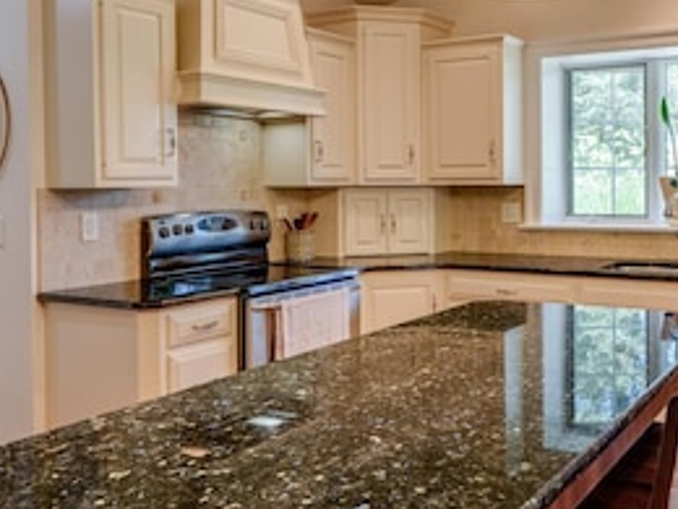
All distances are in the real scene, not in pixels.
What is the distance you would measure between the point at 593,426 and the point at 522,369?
0.39 metres

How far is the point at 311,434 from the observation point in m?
1.25

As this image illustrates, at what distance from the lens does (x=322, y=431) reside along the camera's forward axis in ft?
4.13

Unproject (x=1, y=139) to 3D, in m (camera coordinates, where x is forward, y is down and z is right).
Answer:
(3.26, -0.47, -1.29)

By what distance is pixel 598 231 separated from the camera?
12.9ft

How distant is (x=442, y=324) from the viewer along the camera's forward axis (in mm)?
2061

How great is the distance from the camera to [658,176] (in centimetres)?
387

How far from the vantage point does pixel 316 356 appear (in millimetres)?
1792

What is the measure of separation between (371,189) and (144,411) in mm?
3077

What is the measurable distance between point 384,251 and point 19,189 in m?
1.94

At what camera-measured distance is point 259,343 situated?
10.7 ft

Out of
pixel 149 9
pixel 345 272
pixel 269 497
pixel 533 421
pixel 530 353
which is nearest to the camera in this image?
pixel 269 497

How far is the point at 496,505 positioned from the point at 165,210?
297cm

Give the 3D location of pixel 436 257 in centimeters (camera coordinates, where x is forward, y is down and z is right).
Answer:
(428, 1, 58)

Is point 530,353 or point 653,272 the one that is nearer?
point 530,353

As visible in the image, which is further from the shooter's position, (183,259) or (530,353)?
(183,259)

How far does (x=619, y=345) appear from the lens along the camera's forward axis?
1.72 m

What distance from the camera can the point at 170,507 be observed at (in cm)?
100

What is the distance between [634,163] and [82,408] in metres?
2.92

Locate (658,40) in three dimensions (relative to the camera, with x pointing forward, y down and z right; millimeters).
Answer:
(3606, -1109, 1661)

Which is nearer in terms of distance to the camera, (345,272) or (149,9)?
(149,9)

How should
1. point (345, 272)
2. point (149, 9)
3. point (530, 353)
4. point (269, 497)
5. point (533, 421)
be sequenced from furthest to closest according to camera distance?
point (345, 272) > point (149, 9) > point (530, 353) > point (533, 421) > point (269, 497)

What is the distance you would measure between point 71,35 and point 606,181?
9.07ft
